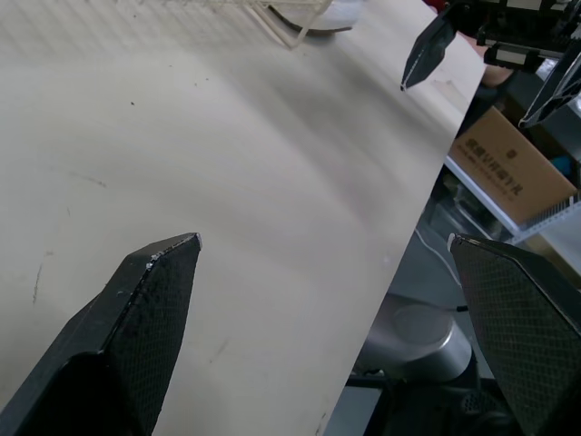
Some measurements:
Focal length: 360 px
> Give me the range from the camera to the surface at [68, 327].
I'd estimate 6.1 centimeters.
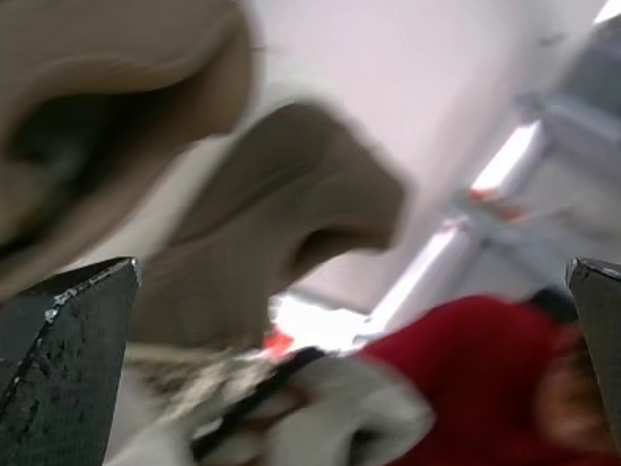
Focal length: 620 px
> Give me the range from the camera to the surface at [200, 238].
I'd estimate 23.8 centimeters.
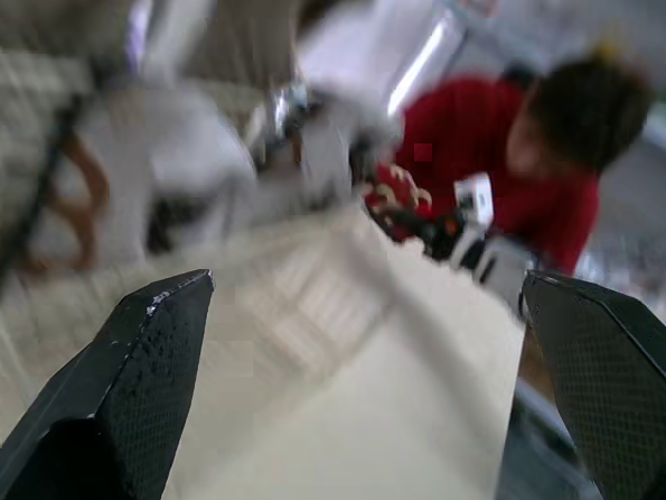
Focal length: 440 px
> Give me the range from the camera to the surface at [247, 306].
I'd estimate 38.4 centimeters.
